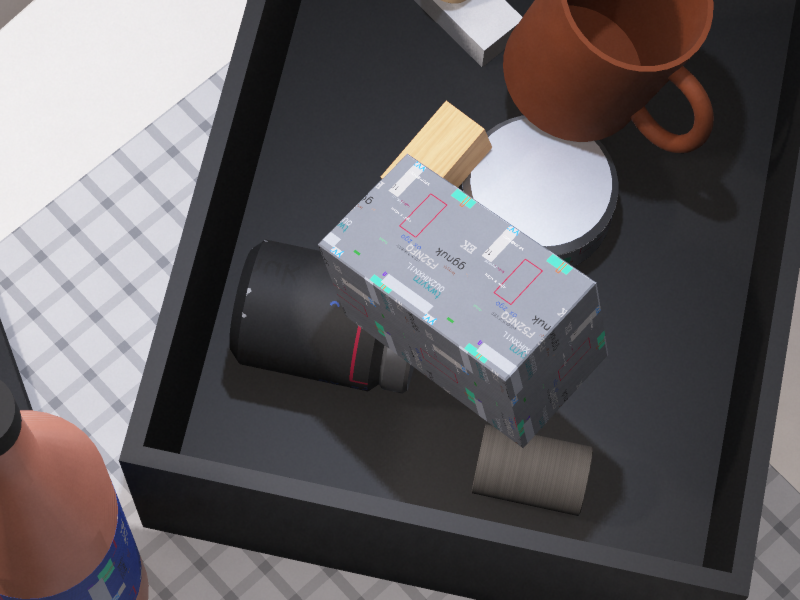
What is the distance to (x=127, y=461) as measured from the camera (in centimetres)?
95.5

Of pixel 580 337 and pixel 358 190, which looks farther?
pixel 358 190

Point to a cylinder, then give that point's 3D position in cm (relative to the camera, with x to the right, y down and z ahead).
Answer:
[533,471], at (6.8, 8.8, 104.3)

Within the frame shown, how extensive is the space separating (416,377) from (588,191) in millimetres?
137

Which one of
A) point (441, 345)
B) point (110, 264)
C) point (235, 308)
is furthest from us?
point (110, 264)

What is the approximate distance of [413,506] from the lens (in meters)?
0.95

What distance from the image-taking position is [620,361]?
3.621ft

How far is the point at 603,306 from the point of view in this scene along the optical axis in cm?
111.5

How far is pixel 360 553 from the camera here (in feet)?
3.34

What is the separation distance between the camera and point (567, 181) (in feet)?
3.62

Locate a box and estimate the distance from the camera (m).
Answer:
(466,299), 0.947 m

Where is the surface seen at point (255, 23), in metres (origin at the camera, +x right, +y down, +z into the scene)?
(-0.074, -0.142, 1.042)

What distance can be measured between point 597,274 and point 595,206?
0.04 meters

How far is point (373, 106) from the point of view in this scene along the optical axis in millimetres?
1157

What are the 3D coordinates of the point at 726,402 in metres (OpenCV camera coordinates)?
(0.176, 0.055, 1.096)

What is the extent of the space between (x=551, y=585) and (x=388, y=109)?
30.6cm

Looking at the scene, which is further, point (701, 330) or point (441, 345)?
point (701, 330)

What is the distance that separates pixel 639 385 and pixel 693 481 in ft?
0.20

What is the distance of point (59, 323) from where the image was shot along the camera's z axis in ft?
3.63
